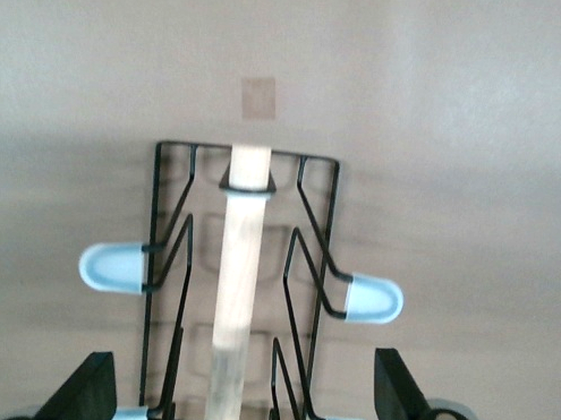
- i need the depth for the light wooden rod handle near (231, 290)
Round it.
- 20 centimeters
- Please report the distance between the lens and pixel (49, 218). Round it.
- 32 centimeters
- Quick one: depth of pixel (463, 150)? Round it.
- 33 centimeters
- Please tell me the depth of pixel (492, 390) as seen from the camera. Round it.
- 37 centimeters
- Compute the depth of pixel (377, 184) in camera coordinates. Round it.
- 33 centimeters
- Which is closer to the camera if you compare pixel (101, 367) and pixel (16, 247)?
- pixel (101, 367)
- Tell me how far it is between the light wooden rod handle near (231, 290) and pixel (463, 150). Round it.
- 22 centimeters
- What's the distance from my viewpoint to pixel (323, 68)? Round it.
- 31 centimeters
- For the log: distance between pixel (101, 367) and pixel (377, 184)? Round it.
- 24 centimeters
